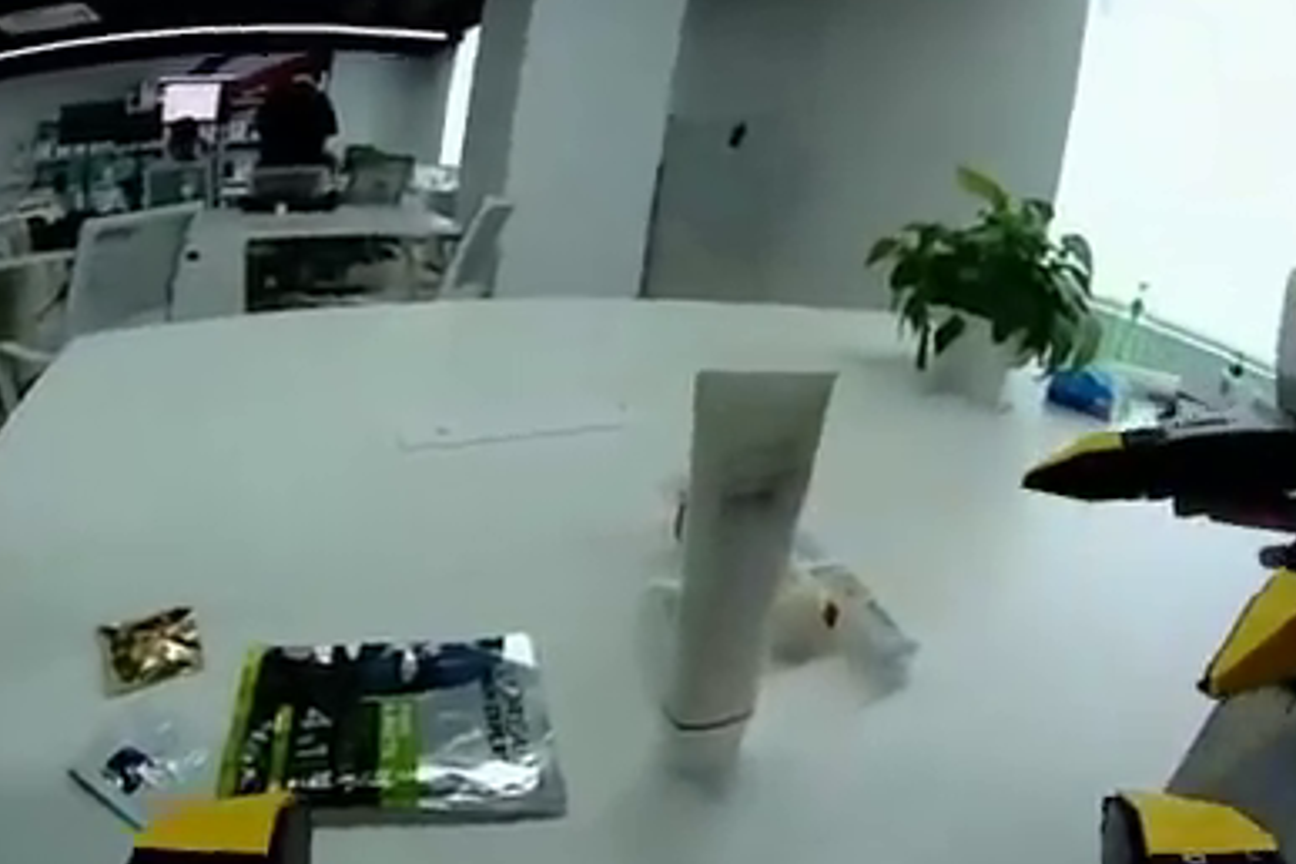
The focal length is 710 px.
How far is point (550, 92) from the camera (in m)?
2.655
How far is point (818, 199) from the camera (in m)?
3.212
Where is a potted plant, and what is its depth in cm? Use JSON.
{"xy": [989, 293], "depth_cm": 98.7}
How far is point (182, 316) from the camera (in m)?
1.744
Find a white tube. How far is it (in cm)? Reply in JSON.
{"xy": [758, 420], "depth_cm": 24.6}
